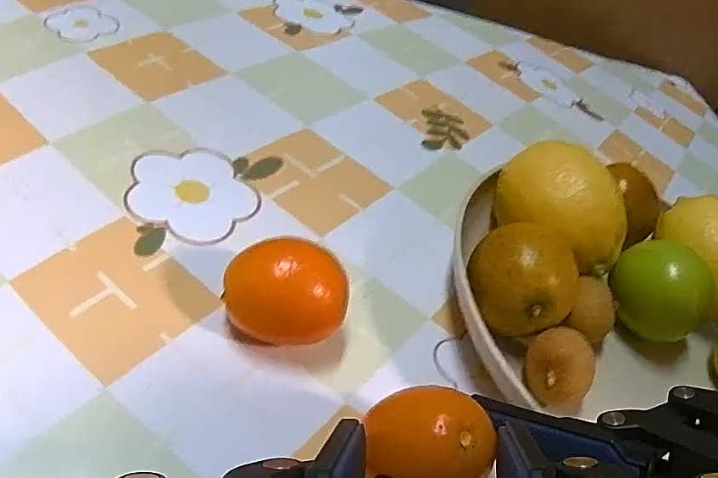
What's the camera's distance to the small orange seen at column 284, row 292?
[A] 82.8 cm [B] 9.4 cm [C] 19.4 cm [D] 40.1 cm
C

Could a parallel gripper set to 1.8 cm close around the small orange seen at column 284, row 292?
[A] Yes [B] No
B

